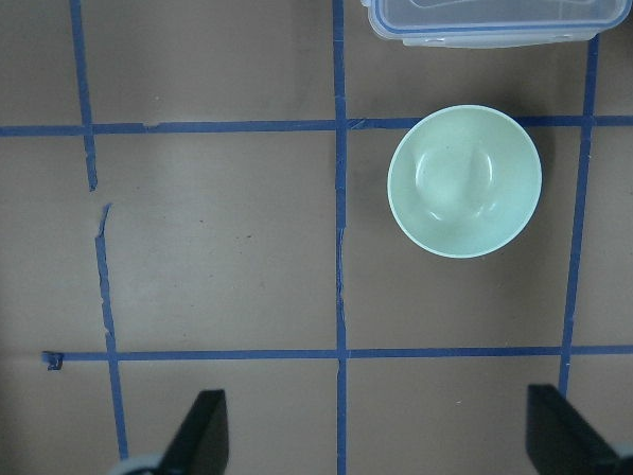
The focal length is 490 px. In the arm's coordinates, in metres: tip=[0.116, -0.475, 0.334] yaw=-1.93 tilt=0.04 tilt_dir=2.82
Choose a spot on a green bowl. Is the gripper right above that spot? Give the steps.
Green bowl: at (466, 175)
Where the gripper would land: (351, 233)
Offset right in the picture ~ 0.112 m
Offset up in the picture ~ 0.056 m
Picture right, in the arm's axes = (cos(yaw), sin(yaw)) = (cos(-1.93), sin(-1.93)) = (-0.352, -0.936)
Picture up, in the arm's axes = (-sin(yaw), cos(yaw)) = (0.936, -0.352)
Move = offset right * picture right + offset up * picture up = 0.112 * (-0.352, -0.936) + 0.056 * (0.936, -0.352) = (0.013, -0.125) m
Goal = tip + move = (0.116, -0.475) + (0.013, -0.125) = (0.129, -0.600) m
Length of the move = sqrt(0.013**2 + (-0.125)**2) = 0.126 m
Lined up (within 0.02 m)? 0.126 >= 0.02, so no
